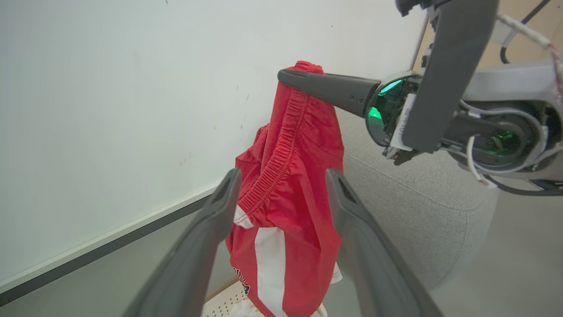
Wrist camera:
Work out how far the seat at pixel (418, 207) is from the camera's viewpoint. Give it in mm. 404 millimeters.
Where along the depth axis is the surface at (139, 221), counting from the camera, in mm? 602 millimeters.
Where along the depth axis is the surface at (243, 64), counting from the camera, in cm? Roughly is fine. Somewhere near 61 centimeters.
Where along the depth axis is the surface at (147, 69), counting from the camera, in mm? Estimated at 461 millimeters.
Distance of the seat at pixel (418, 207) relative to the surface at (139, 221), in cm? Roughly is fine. approx 71 centimeters
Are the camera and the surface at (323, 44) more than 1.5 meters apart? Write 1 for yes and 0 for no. 0
